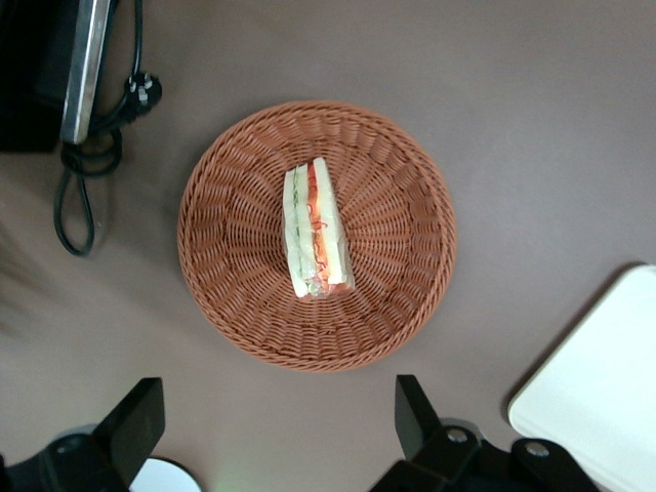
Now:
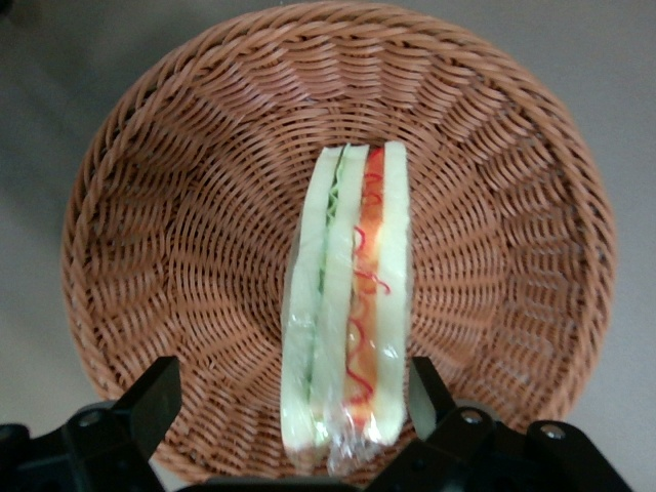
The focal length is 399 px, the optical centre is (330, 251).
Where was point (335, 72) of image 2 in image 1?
[279, 135]
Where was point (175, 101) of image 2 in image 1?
[211, 174]
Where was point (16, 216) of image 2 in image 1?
[146, 256]
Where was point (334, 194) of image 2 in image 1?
[295, 192]
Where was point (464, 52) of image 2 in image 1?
[331, 111]
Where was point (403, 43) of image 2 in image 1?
[302, 115]
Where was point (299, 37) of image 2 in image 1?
[257, 128]
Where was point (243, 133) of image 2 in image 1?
[246, 177]
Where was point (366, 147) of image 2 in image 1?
[306, 164]
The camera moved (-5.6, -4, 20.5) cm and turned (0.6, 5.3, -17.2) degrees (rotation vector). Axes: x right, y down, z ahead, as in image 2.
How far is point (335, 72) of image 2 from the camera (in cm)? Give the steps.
Same point in image 1: (279, 135)
Lens distortion: small
With the camera's turn undone = (279, 135) rotated by (-0.6, -5.3, 17.2) degrees = (278, 123)
Parallax in x = 278 - 335 = -57 px
Pixels from centre = 278 - 330 = -52 px
Depth = (focal length * move right - pixels from centre * move ahead) / parallax = (399 * (-5.6) - (-52) * 20.5) / (-57) = (-2234.4 - (-1066)) / (-57) = -1168.4 / (-57) = 20.5 cm
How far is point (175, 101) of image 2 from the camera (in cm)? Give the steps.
Same point in image 1: (211, 174)
Lens distortion: small
With the camera's turn undone = (211, 174) rotated by (-0.6, -5.3, 17.2) degrees = (199, 138)
Parallax in y = 138 - 101 = 37 px
Pixels from centre = 138 - 251 = -113 px
Depth = (focal length * move down - pixels from centre * move ahead) / parallax = (399 * (-4) - (-113) * 20.5) / 37 = (-1596 - (-2316.5)) / 37 = 720.5 / 37 = 19.5 cm
